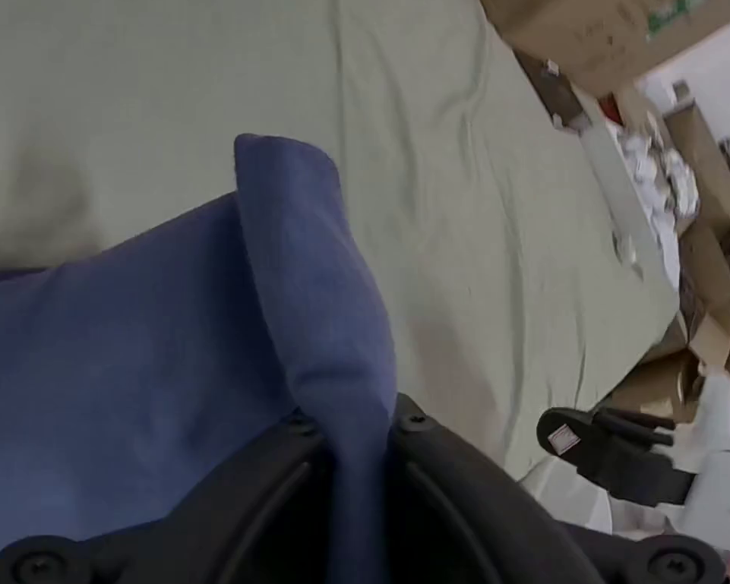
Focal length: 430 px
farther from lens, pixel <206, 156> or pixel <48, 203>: Pixel <206, 156>.
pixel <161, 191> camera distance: 22.8cm.
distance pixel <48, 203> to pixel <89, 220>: 2.5cm.
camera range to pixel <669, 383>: 105.7cm.
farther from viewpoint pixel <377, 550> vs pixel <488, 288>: Pixel <488, 288>.
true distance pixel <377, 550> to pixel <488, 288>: 33.0cm.
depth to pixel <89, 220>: 19.8cm.
